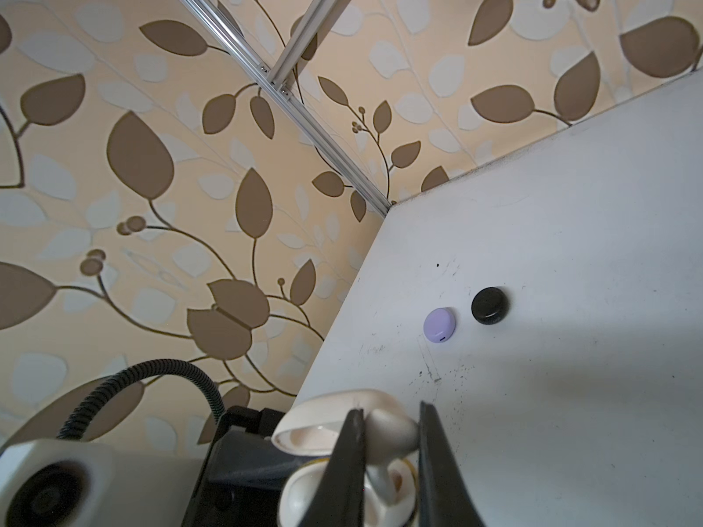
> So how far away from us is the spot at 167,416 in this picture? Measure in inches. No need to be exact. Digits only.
23
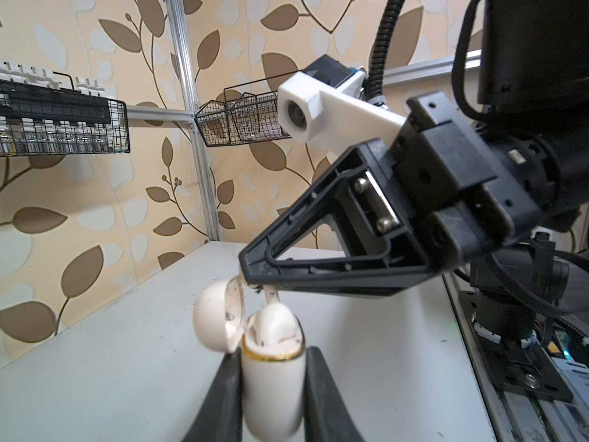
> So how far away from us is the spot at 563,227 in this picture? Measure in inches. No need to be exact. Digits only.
7
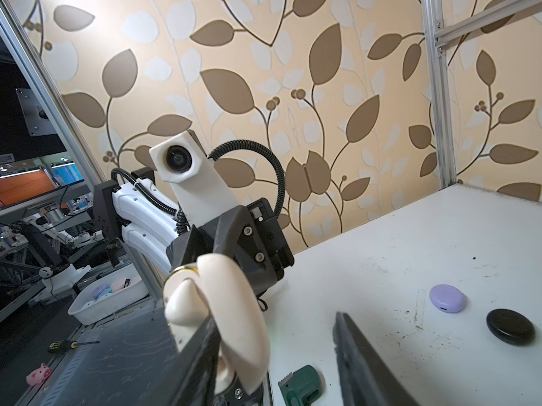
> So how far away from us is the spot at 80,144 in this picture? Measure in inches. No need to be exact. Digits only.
23
